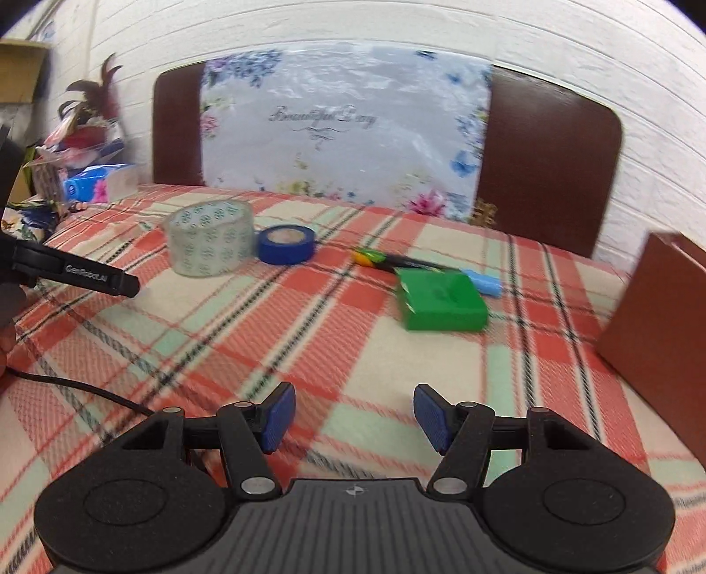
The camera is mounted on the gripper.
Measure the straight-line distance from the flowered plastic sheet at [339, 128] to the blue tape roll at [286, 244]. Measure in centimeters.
26.0
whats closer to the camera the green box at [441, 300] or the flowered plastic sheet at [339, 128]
green box
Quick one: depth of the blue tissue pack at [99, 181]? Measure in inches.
16.1
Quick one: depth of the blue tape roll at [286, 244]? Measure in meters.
0.281
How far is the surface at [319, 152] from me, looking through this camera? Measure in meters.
0.457
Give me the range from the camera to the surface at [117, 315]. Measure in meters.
0.202
